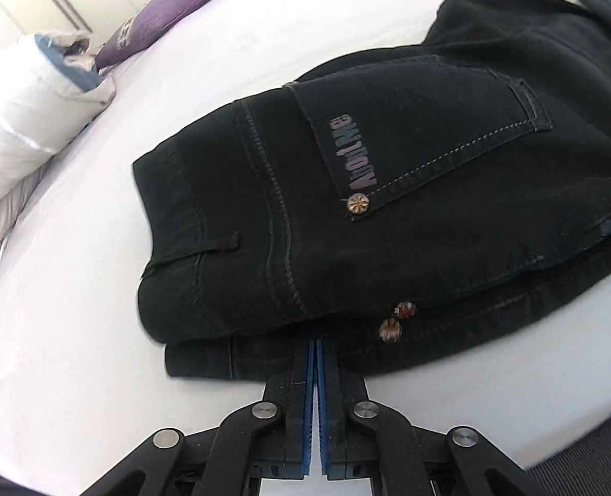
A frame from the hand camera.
> How far into the scene is pixel x=155, y=417, counting from the camera?
A) 16.4 centimetres
B) 8.4 centimetres
A
> Estimate, in the real 3D scene, the distance from pixel x=195, y=414 to pixel x=393, y=23.
A) 19.8 centimetres
B) 39.2 centimetres
B
> What's the camera-distance offset of pixel x=195, y=414 beyond pixel x=456, y=466?
A) 44.7 centimetres
B) 9.9 centimetres
C) 21.1 centimetres
D) 4.7 centimetres
B
